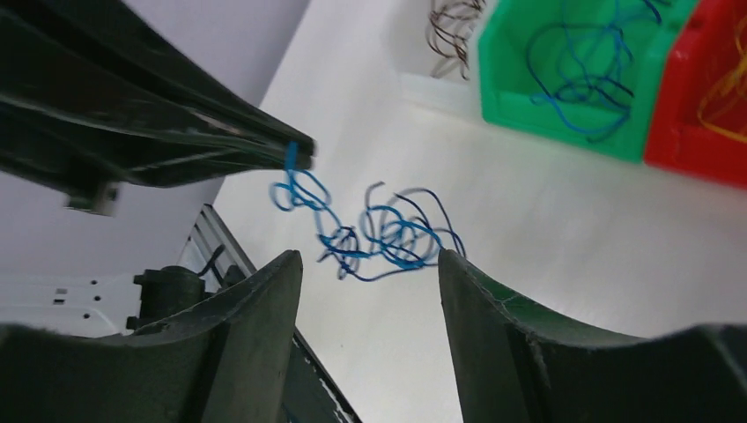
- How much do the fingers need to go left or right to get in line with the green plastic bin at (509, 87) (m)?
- Right by 0.109 m
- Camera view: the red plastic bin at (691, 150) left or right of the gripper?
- Right
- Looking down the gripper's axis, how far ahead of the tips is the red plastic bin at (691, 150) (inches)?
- 2.8 in
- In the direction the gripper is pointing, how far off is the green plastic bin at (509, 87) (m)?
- 0.180 m
